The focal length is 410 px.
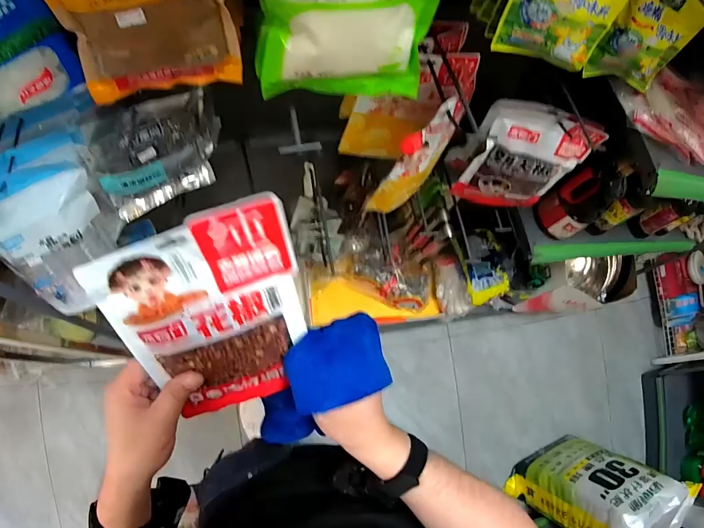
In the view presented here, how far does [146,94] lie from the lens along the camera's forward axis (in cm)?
38.8

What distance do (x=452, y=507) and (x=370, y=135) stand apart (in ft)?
1.640

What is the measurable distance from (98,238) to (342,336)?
38.1 cm

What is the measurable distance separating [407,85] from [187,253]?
9.93 inches

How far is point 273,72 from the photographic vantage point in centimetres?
30.3

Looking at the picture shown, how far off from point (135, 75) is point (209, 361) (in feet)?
0.852

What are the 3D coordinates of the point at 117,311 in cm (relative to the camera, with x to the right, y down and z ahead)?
(-15.5, 2.9, 23.9)

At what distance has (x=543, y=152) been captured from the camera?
53.2 cm

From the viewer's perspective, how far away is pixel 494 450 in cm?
132.6

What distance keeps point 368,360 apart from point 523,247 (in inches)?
22.26

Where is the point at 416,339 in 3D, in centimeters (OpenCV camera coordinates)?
(22.5, 25.8, 140.4)

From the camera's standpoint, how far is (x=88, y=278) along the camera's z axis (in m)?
0.214

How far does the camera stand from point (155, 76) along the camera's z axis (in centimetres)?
30.9

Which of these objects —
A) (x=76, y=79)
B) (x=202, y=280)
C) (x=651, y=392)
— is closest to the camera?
(x=202, y=280)

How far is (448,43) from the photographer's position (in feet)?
1.636

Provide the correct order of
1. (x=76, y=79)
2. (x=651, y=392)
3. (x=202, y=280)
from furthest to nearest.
1. (x=651, y=392)
2. (x=76, y=79)
3. (x=202, y=280)

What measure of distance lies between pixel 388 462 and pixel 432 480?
0.048 meters

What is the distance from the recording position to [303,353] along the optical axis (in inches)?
12.10

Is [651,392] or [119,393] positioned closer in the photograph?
[119,393]

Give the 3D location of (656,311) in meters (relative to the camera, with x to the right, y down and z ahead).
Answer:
(1.432, 0.181, 1.518)

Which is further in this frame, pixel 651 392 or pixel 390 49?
pixel 651 392

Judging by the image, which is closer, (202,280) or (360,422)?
(202,280)

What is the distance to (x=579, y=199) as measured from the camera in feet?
2.153
